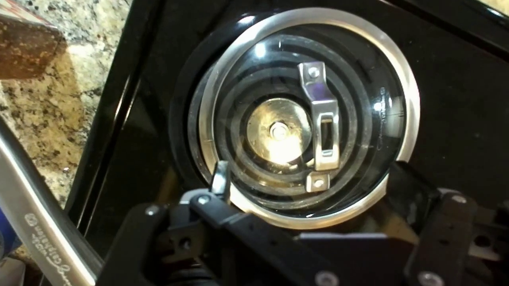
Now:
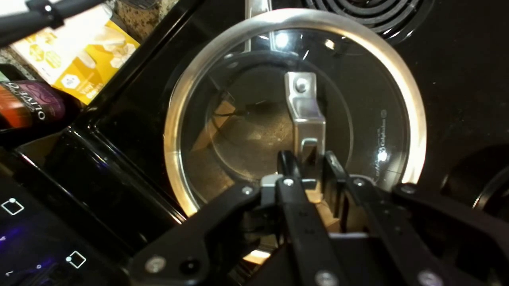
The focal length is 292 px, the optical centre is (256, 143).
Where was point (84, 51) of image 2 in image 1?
out of view
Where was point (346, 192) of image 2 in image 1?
on the gripper
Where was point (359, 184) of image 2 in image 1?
on the gripper
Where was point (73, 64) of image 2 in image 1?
out of view
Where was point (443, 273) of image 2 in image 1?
on the gripper
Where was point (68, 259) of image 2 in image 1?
out of view
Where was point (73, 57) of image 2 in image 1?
out of view
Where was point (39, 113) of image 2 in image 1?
out of view
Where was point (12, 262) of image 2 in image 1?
out of view
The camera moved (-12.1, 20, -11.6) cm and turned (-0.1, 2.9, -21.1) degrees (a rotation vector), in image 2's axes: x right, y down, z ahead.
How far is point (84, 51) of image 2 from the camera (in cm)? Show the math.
Same point in image 1: out of view, so can't triangulate
Depth by eye ≈ 39.2 cm
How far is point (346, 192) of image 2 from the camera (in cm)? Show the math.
Same point in image 1: it moves with the camera, so can't triangulate
Depth by eye ≈ 12.9 cm
